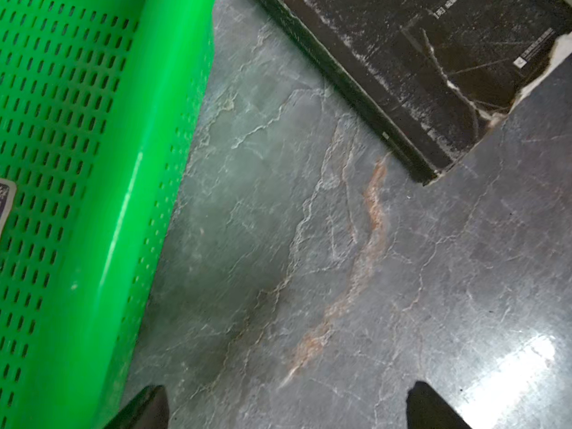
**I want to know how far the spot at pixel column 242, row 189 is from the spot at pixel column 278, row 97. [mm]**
About 53mm

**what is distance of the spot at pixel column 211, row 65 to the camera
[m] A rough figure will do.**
About 0.17m

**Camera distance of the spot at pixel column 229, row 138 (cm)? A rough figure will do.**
About 17cm

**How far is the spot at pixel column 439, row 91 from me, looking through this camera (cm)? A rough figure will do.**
About 15cm

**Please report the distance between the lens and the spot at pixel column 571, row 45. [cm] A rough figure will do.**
About 15cm

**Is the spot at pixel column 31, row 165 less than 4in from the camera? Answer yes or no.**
No

